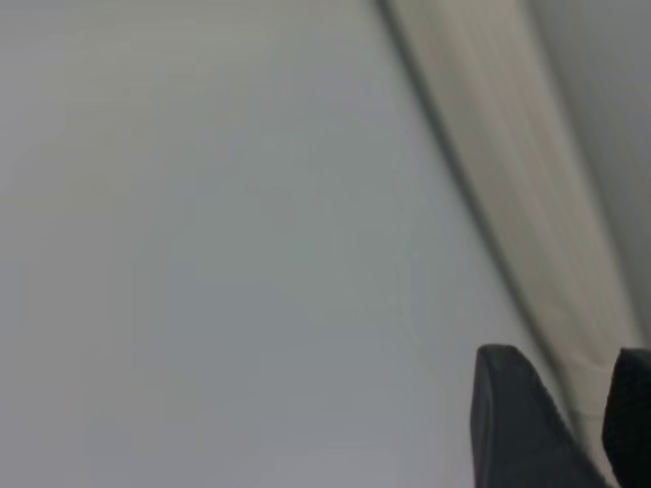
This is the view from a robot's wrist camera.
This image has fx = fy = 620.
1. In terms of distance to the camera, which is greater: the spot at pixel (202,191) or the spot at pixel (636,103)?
the spot at pixel (636,103)
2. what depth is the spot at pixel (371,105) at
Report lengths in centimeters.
71.6 cm
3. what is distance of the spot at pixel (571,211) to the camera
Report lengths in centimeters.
81.3 cm
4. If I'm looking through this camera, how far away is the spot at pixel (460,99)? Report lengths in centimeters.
79.4 cm
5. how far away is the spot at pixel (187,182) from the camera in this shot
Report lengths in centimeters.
50.1 cm
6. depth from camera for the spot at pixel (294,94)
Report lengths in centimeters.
62.0 cm
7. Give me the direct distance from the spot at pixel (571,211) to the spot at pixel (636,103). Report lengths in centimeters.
15.2 cm
